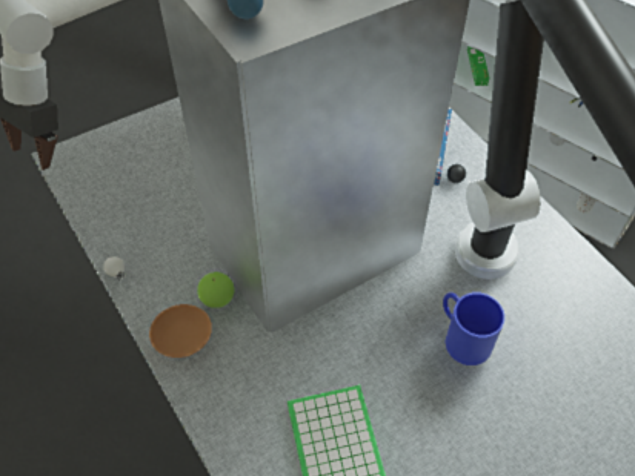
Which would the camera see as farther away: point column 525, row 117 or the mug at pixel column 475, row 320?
mug at pixel column 475, row 320

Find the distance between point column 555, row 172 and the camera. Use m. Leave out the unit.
2.51

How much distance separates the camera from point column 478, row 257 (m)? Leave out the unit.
1.40

